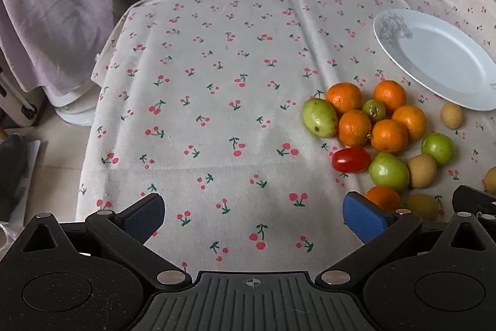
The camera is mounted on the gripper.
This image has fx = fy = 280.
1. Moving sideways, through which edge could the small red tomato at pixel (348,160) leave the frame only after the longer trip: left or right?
Left.
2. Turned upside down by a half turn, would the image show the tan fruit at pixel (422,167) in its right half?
No.
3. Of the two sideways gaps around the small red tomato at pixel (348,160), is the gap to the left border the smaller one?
No.
